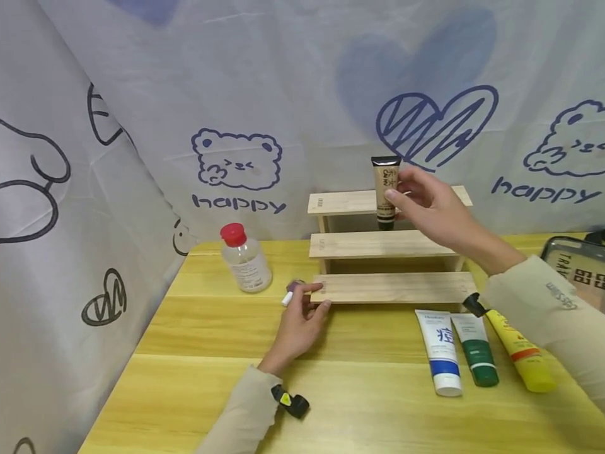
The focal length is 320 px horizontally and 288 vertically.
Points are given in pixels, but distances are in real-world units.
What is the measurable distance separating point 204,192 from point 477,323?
0.602 m

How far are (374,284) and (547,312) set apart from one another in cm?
30.8

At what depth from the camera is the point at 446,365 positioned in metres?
0.482

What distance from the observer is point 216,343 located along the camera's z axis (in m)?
0.594

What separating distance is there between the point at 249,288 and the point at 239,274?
0.052 m

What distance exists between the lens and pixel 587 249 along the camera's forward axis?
617 millimetres

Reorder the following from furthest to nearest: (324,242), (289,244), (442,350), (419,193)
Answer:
1. (289,244)
2. (324,242)
3. (442,350)
4. (419,193)

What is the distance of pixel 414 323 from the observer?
1.857ft

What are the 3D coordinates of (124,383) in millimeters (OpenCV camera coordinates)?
(-309, 300, 564)

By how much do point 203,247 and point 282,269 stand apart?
9.58 inches

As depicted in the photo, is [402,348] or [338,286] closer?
[402,348]

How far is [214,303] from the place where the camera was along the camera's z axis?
67.4 centimetres

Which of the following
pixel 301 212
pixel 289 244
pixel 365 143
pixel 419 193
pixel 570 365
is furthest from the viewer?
pixel 289 244

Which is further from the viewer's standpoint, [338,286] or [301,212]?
[301,212]

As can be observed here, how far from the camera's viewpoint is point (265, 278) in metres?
0.666

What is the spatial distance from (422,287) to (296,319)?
0.777 feet

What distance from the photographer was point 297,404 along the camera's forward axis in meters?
0.472

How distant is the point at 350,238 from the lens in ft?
2.043

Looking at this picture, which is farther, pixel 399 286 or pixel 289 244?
pixel 289 244

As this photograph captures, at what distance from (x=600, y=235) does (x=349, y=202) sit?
51.8 cm

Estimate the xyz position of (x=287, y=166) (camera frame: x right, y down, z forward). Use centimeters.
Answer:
(-2.9, -13.2, 62.3)

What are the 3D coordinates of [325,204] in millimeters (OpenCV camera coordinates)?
(45, -49, 613)

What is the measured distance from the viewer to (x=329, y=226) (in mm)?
705
